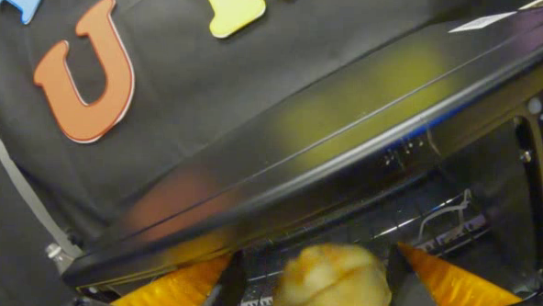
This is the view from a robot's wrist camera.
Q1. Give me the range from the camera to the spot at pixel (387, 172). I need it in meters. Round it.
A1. 0.08

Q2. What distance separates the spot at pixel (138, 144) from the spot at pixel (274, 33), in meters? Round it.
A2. 0.34

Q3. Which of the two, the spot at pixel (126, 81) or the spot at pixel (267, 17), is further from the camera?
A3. spot at pixel (126, 81)

